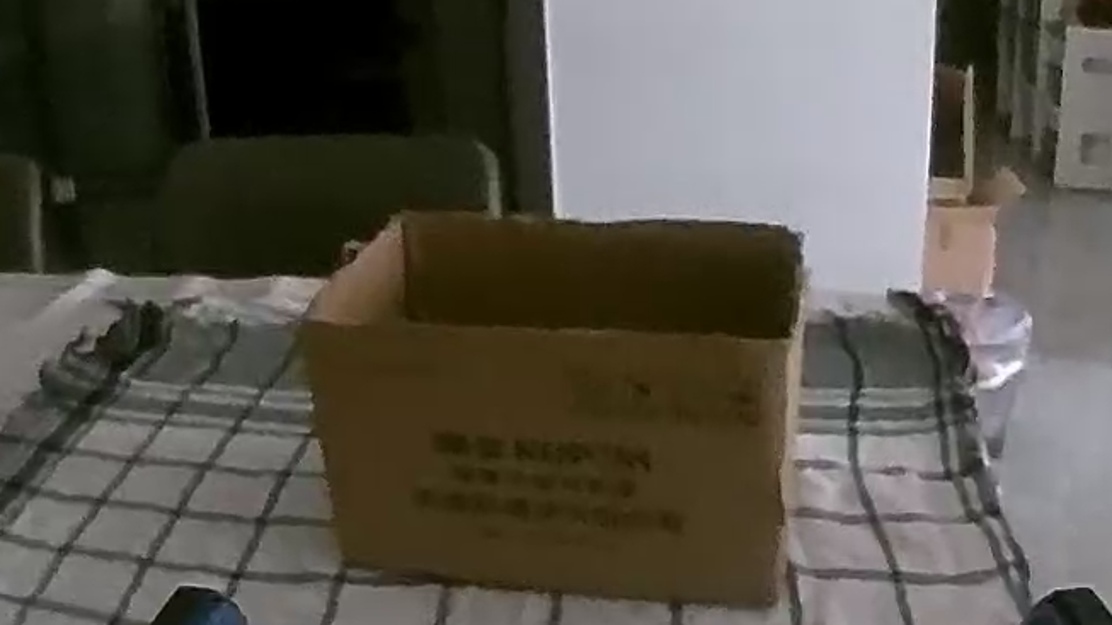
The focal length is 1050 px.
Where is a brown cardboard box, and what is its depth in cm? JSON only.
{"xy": [537, 402], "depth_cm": 46.9}
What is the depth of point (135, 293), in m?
0.912
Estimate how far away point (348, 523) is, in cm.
52.1
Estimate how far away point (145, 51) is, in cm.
179.0
